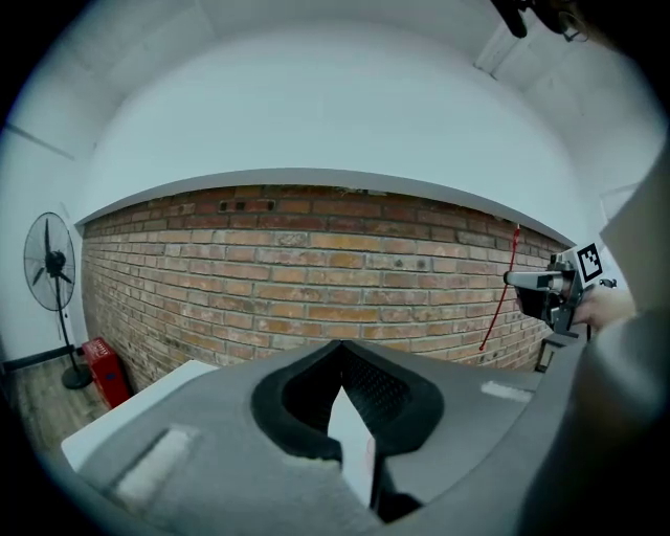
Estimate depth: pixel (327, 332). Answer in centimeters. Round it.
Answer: Maybe 49 cm.
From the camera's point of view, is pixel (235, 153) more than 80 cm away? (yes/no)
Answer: no
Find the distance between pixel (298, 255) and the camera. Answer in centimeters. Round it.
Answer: Somewhere near 50 cm.
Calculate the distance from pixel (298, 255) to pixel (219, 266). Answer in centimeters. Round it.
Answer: Close to 30 cm.
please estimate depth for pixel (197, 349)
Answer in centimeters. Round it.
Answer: It's 48 cm away.
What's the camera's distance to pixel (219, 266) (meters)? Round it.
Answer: About 0.49 m.
